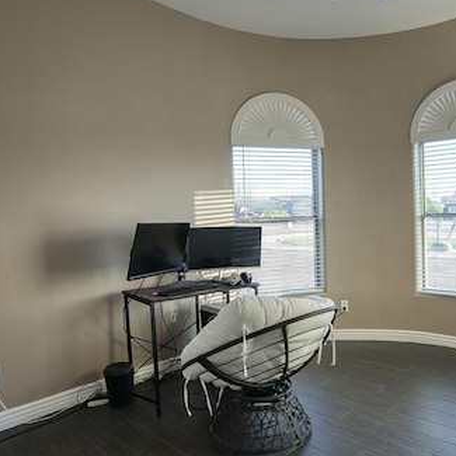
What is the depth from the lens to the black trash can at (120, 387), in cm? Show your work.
Edge pixels: (118, 361), (118, 408)
Actual size parallel to the image plane ≈ 33.7 cm
Apparent size = 408 - 361 = 47 px
Focal length ≈ 420 px
Depth = focal length · actual size / apparent size = 420 · 33.7 / 47 = 301.1 cm
